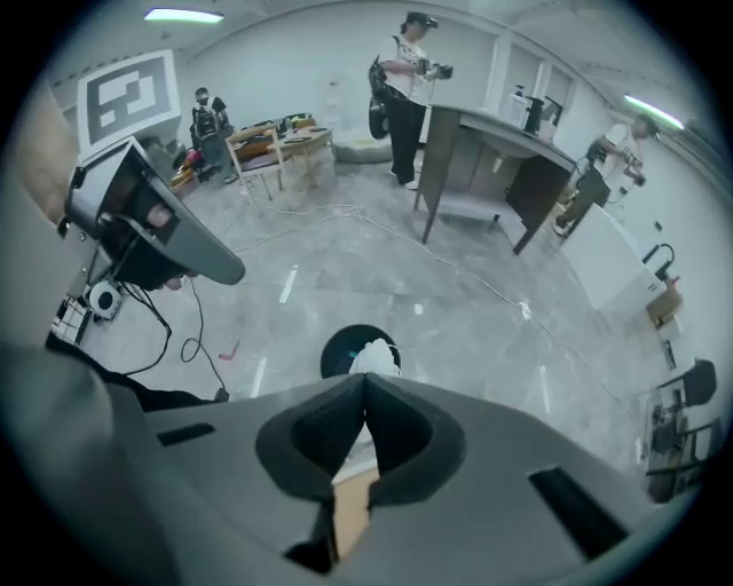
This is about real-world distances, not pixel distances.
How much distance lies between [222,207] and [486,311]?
2.467 meters

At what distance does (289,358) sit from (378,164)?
2.243 m

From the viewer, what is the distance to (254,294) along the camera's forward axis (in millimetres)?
833

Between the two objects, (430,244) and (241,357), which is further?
(430,244)

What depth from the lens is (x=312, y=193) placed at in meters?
1.413

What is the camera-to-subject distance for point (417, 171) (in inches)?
67.14

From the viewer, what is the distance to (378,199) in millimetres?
1321

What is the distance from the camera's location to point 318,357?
0.663 m

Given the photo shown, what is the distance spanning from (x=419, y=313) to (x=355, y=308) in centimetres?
29.6

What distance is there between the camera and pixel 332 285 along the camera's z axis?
856 millimetres

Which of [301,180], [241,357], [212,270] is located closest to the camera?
[212,270]

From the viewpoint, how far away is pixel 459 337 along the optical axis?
69.6 centimetres

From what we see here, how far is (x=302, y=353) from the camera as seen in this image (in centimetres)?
67.3

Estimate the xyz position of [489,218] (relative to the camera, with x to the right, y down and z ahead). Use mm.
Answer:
(1063, -614, 1222)

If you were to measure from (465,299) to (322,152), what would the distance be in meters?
2.868

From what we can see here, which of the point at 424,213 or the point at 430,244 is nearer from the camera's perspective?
the point at 430,244

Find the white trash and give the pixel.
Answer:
[372,358]

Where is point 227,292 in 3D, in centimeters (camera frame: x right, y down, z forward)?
(-79.6, 1.5, 84.4)
